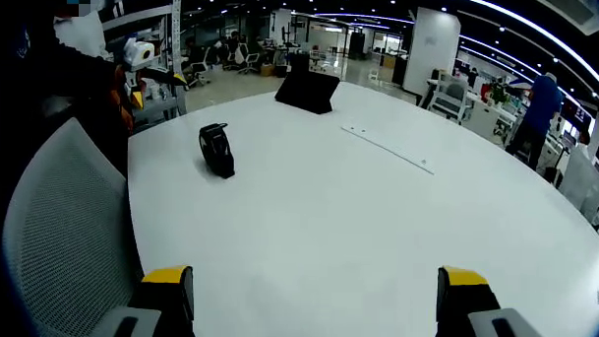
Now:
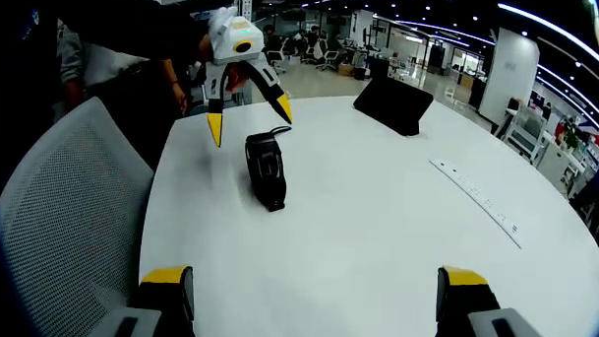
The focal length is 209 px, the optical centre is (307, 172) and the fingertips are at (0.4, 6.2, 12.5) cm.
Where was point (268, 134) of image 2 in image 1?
[214, 124]
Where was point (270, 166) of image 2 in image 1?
[221, 144]
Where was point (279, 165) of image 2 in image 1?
[226, 143]
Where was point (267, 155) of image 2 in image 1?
[217, 136]
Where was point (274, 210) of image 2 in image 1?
[228, 177]
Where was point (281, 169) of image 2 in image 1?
[228, 147]
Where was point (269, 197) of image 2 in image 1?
[222, 169]
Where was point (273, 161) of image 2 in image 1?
[222, 140]
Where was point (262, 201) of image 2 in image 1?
[217, 173]
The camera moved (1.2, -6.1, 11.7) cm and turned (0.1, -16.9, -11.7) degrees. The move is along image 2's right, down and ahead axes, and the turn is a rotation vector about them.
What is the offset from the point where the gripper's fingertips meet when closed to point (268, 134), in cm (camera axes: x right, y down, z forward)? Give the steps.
Match in image 1: (214, 124)
Lens distortion: too large to triangulate
Depth: about 29.5 cm
Right of the camera: about -5.8 cm
Down from the camera: about -5.4 cm
Offset = (right, down, depth) - fingertips = (-5.8, -5.4, 29.5) - (0.4, 6.2, 12.5) = (-6.2, -11.6, 17.0) cm
If I closed now, would that point be between the fingertips? no
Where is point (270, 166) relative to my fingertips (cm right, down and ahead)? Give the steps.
Match in image 1: (221, 144)
Lens distortion: too large to triangulate
Depth: about 27.4 cm
Right of the camera = (x - centre x) * depth / focal length = (270 - 307) * 27.4 / 209 = -4.9 cm
Down from the camera = (y - centre y) * depth / focal length = (166 - 172) * 27.4 / 209 = -0.8 cm
Offset = (right, down, depth) - fingertips = (-4.9, -0.8, 27.4) - (0.4, 6.2, 12.5) = (-5.3, -7.0, 14.9) cm
If I closed now, would that point be between the fingertips? no
